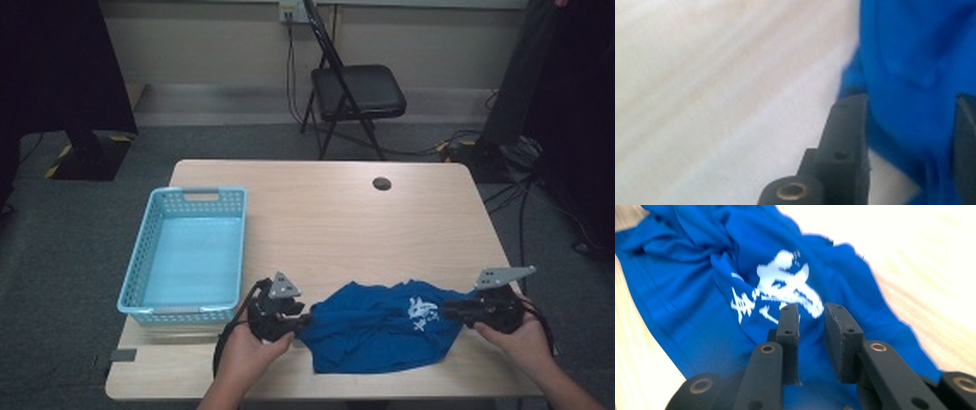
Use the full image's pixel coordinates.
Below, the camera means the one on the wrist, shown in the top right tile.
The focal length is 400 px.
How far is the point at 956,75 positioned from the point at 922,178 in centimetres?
4.7

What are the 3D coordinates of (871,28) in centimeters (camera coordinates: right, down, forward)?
(3.5, -3.4, 18.2)

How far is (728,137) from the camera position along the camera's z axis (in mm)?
169

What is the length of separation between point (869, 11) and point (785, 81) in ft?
0.172

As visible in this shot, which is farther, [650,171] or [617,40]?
[617,40]

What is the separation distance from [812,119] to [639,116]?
7.0 cm

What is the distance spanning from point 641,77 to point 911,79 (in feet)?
0.379

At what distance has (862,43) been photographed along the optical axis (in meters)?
0.179

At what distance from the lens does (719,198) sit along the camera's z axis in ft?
0.517

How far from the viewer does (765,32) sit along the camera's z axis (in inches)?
7.58

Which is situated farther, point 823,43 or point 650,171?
point 823,43

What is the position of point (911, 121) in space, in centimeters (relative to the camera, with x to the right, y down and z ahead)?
(4.6, 0.8, 15.1)

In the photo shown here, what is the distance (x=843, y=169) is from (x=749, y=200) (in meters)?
0.089

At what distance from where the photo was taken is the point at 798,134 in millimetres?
168

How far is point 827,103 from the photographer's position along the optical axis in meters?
0.174

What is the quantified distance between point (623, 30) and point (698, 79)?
0.044 m

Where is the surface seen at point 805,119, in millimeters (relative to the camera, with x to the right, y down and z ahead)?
(5, 7, 170)

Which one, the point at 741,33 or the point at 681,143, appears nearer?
the point at 681,143

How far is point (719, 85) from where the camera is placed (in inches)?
7.11

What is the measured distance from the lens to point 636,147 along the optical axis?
0.169 meters

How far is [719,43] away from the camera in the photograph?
19.1 cm
